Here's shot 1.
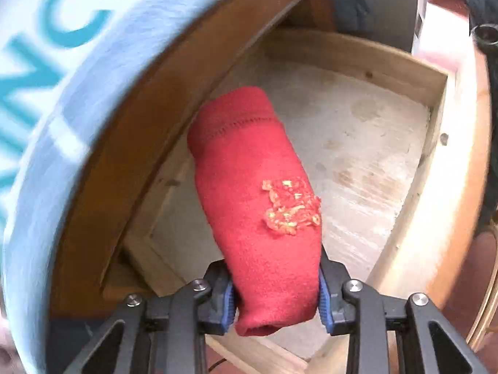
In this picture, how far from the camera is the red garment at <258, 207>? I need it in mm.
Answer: 85 millimeters
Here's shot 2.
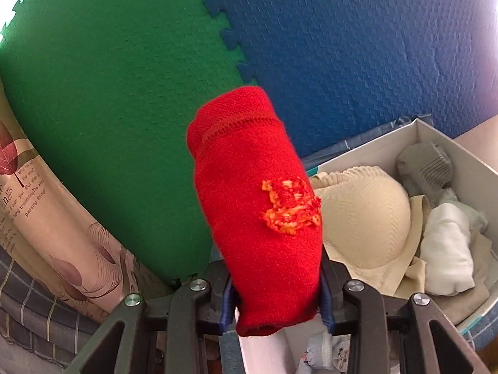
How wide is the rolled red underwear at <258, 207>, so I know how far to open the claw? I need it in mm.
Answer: 45 millimeters
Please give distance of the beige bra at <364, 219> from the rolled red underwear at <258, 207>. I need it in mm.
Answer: 157 millimeters
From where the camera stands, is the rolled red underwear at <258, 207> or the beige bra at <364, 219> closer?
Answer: The rolled red underwear
